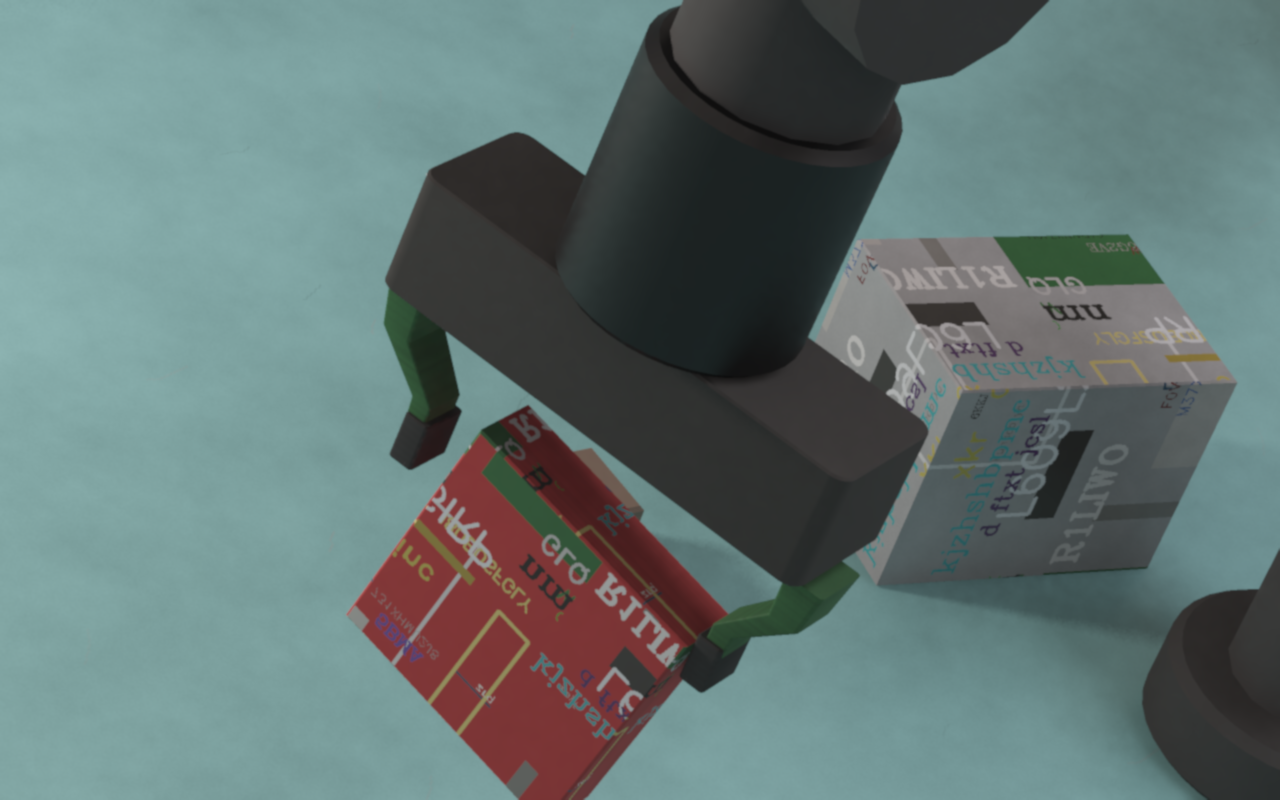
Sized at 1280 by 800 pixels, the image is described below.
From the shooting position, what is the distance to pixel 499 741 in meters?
1.368

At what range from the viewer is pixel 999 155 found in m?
2.018

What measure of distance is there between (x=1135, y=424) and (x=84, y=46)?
1.487 feet

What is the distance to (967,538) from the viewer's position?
1753 millimetres

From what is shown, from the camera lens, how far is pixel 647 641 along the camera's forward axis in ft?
4.347

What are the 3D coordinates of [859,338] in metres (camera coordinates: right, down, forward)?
(0.083, -0.023, 1.755)

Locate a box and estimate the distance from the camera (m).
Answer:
(1028, 400), 1.713 m

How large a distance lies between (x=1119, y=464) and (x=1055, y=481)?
1.07 inches

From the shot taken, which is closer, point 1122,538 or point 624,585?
point 624,585

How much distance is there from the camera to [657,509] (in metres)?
1.747

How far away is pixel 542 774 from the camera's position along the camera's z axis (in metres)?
1.362

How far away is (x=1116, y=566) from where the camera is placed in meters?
1.802

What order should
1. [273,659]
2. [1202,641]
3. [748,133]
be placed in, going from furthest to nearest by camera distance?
[1202,641]
[273,659]
[748,133]

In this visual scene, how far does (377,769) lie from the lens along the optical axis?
158.6 cm

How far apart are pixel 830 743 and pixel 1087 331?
0.197 metres

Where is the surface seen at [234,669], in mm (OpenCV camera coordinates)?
(-140, 93, 1603)

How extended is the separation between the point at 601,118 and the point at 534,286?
0.657 m
